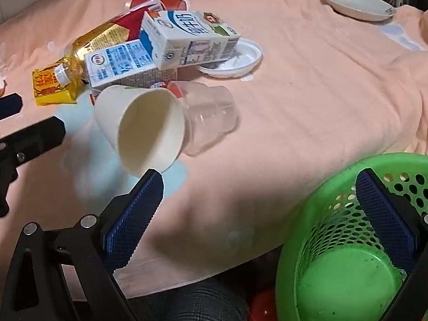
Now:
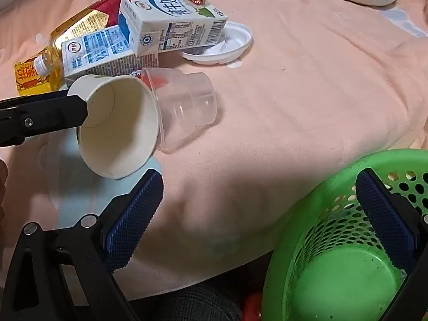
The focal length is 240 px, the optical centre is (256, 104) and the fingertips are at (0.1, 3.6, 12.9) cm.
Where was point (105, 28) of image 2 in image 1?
[125, 42]
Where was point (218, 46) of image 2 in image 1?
[231, 61]
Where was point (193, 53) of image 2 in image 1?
[209, 67]
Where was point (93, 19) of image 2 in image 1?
[114, 33]
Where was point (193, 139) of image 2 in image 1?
[214, 144]
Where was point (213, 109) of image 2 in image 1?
[232, 117]
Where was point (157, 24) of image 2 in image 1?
[179, 42]
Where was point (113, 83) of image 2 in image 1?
[146, 94]
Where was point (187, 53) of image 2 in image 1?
[203, 67]
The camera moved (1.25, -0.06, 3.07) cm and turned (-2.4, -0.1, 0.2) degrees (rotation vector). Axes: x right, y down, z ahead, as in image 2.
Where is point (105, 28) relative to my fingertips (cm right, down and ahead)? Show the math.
Match in image 1: (125, 42)
Lens distortion: too large to triangulate
Depth by eye ≈ 22.8 cm
Right of the camera ≈ -17.7 cm
Down from the camera ≈ -8.8 cm
From the fingertips = (right, down, depth) − fingertips = (-17.7, -8.8, 22.8) − (0.1, 3.6, 12.9) = (-17.8, -12.4, 9.9) cm
Between the fingers? no
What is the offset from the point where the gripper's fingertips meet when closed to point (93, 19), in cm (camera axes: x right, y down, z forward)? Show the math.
Match in image 1: (114, 33)
Lens distortion: too large to triangulate
Depth by eye ≈ 22.3 cm
Right of the camera ≈ -19.5 cm
Down from the camera ≈ -10.0 cm
From the fingertips = (right, down, depth) − fingertips = (-19.5, -10.0, 22.3) − (0.1, 3.6, 12.9) = (-19.6, -13.6, 9.4) cm
Between the fingers? no
